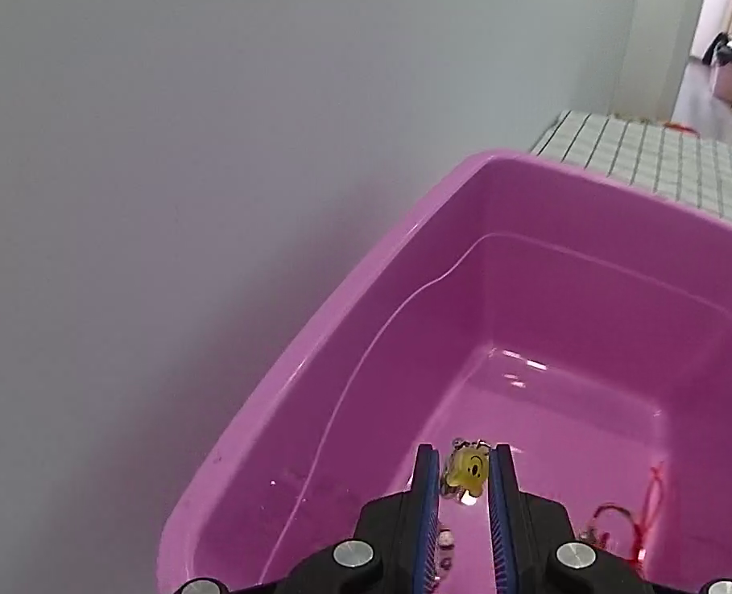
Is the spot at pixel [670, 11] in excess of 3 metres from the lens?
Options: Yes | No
No
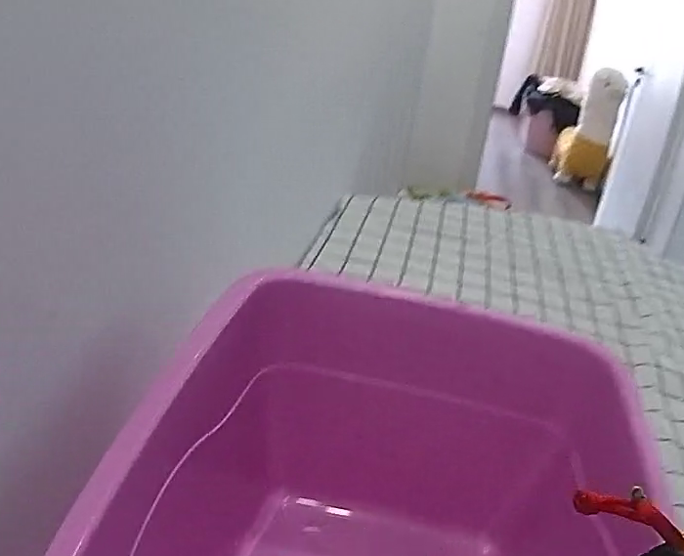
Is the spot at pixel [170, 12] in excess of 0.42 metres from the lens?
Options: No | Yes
No
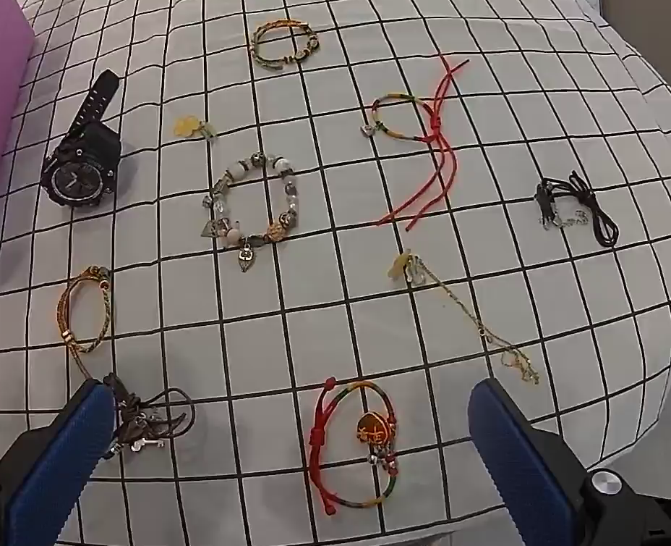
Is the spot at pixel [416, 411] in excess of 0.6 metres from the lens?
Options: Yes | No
No
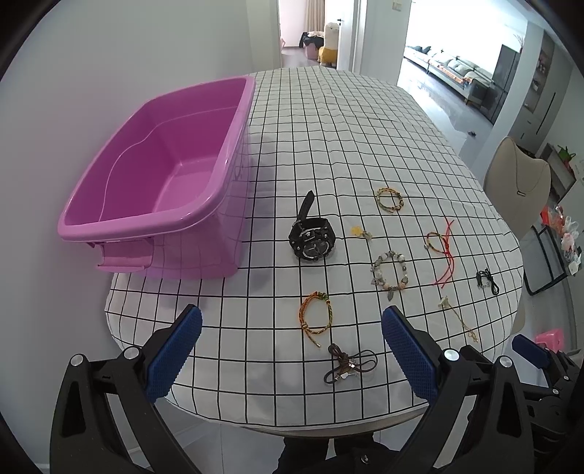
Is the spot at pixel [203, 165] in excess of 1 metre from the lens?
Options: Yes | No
No
